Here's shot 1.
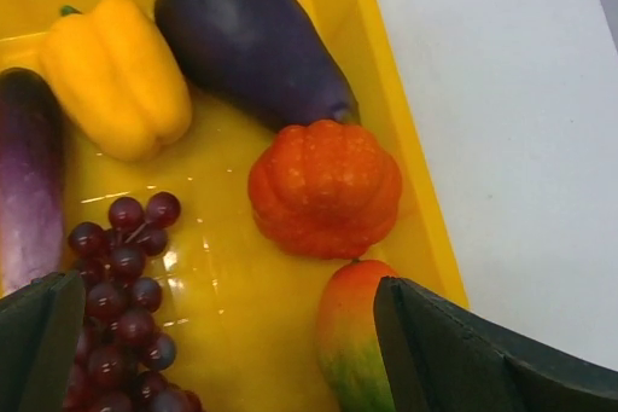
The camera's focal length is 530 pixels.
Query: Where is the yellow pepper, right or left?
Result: Left.
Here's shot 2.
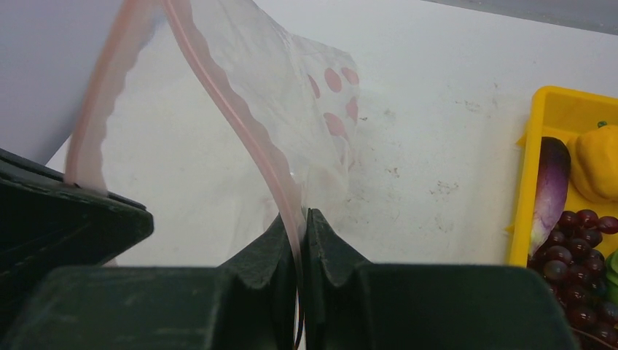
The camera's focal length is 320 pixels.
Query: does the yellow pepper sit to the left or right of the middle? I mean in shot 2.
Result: Right.
